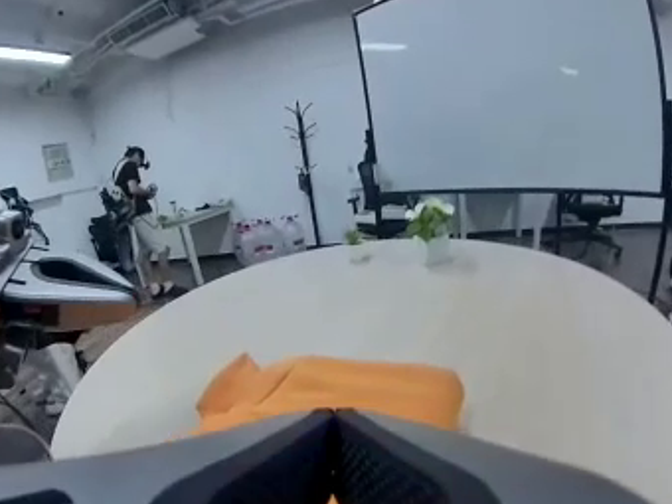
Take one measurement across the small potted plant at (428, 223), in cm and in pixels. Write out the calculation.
Actual size ≈ 13.3 cm
Opposite edges: (425, 257), (432, 198)
Size in pixels = √((432 - 425)² + (257 - 198)²) = 59 px
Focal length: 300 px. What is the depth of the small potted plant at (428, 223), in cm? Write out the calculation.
Depth = focal length · actual size / size in pixels = 300 · 13.3 / 59 = 67.6 cm
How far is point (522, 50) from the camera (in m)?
0.81
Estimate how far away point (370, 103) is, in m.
1.28
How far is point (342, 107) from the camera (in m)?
2.94
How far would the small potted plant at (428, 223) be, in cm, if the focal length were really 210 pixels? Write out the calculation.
Depth = focal length · actual size / size in pixels = 210 · 13.3 / 59 = 47.3 cm
